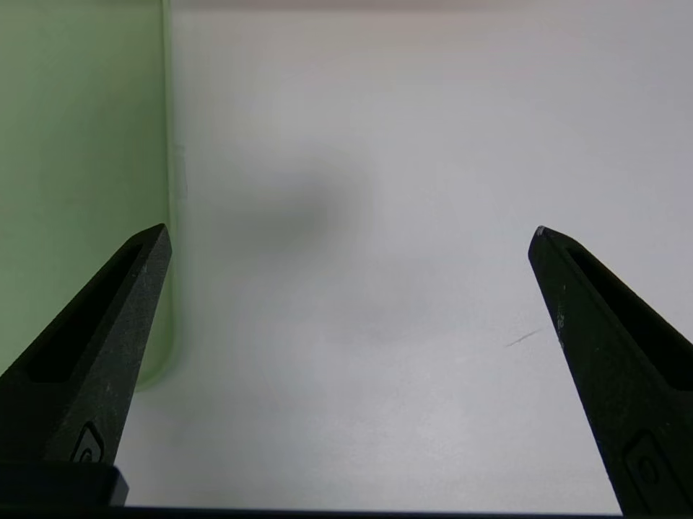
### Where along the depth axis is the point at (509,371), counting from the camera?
281 millimeters

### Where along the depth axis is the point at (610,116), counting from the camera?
294 millimeters

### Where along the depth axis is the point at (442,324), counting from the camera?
278 millimeters

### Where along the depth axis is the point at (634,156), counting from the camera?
294 millimeters

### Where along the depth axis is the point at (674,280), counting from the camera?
292 millimeters

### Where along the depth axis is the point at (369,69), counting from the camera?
281 millimeters

